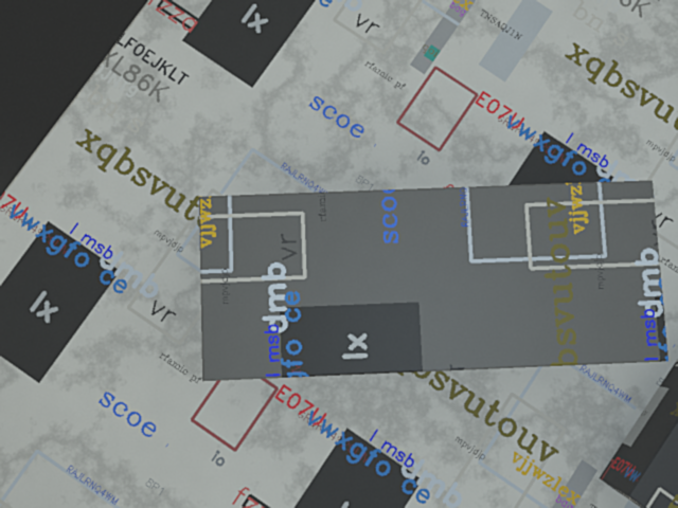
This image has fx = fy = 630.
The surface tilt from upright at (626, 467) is 0°.
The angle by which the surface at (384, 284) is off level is 0°.
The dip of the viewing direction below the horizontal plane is 84°.
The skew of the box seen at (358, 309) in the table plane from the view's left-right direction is 2°.
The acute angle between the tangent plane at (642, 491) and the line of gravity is 90°.
